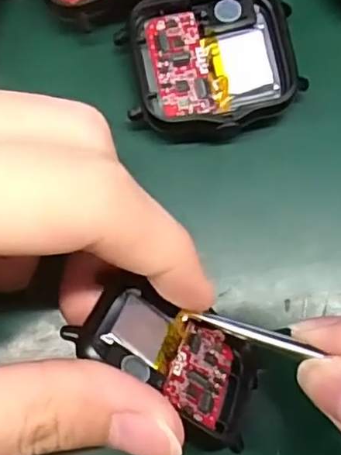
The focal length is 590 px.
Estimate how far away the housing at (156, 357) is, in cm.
14.2
